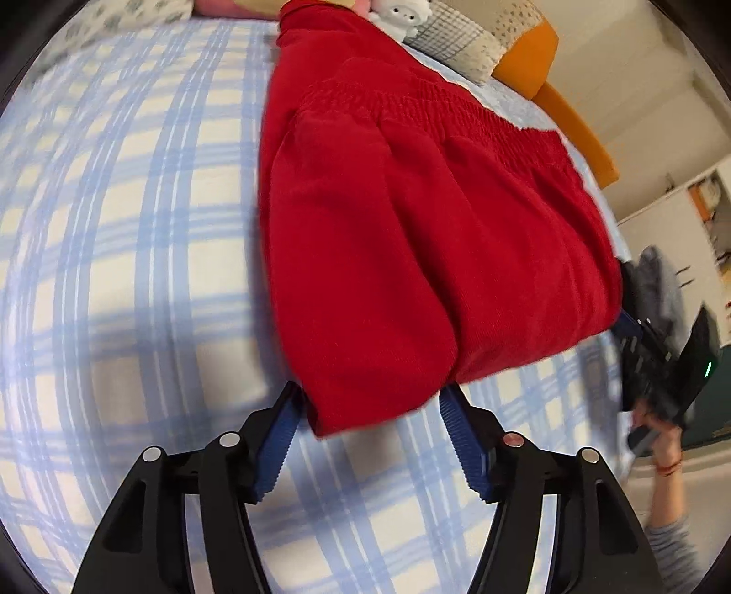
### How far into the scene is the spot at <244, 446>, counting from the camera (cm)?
The depth is 6.8 cm.

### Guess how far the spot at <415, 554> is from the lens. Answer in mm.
Somewhere near 121 mm.

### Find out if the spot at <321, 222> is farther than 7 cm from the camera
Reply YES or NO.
YES.

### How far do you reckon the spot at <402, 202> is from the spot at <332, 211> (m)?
Around 0.028 m.

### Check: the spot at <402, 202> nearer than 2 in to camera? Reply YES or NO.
NO.

